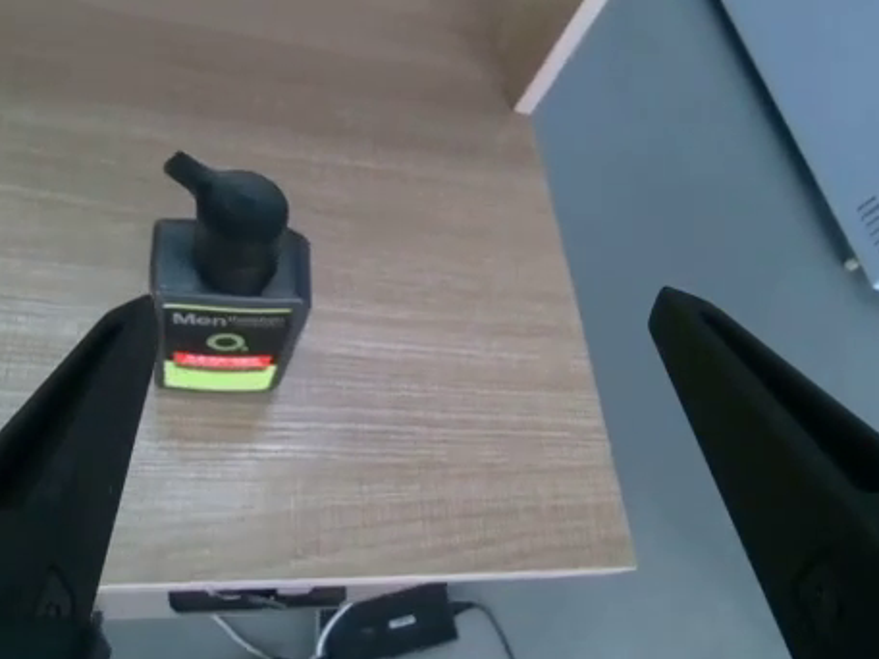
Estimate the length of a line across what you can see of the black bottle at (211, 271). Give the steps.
Actual span ≈ 6.2 cm
Opposite edges: (151, 271), (309, 271)
Apparent span = 309 - 151 = 158 px
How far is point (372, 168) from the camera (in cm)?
42.3
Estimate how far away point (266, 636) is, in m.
0.980
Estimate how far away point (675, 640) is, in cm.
120.0
